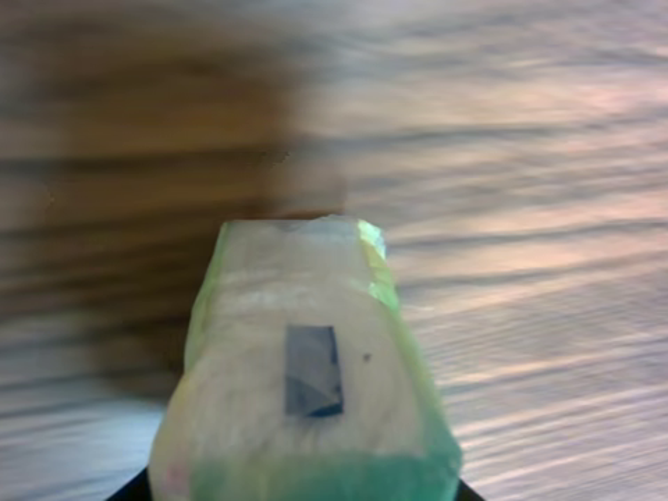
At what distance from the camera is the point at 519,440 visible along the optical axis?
4.97 inches

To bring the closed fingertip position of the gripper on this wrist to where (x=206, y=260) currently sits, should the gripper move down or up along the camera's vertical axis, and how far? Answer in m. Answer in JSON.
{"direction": "up", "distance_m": 0.032}

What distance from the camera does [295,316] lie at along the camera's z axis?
6.2 cm

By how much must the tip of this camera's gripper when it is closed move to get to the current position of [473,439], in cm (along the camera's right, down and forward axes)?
(4.4, 1.6, 2.6)

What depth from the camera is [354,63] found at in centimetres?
7.7

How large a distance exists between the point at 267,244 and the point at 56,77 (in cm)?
4.1

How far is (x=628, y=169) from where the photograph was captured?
0.334 feet

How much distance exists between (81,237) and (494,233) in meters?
0.081

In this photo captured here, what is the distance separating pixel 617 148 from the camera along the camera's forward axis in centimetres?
9.9

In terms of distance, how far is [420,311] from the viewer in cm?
10.0

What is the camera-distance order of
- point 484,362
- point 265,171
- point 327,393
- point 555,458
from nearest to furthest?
point 327,393
point 265,171
point 484,362
point 555,458

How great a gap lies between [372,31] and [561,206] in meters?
0.056

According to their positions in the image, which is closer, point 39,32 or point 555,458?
point 39,32

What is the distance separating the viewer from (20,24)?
2.40 inches

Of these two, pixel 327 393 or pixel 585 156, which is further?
pixel 585 156

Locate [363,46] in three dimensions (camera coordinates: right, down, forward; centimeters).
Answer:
(0.5, -3.4, 7.6)

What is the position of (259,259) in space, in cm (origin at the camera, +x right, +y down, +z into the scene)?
(-1.2, 0.1, 7.4)

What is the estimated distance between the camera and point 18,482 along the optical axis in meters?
0.088

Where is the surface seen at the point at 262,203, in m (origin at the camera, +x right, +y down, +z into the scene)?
(-0.013, -0.008, 0.081)

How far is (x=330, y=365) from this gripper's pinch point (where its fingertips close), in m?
0.043

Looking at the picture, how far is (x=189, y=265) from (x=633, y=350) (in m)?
0.117

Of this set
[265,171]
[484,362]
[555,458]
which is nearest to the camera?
[265,171]

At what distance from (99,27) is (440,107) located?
58 millimetres

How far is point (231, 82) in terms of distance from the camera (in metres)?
0.072

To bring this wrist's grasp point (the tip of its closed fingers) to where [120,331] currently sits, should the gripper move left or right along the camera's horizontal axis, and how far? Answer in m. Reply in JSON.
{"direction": "left", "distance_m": 0.032}

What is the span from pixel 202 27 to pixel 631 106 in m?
0.086

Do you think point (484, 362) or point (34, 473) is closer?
point (34, 473)
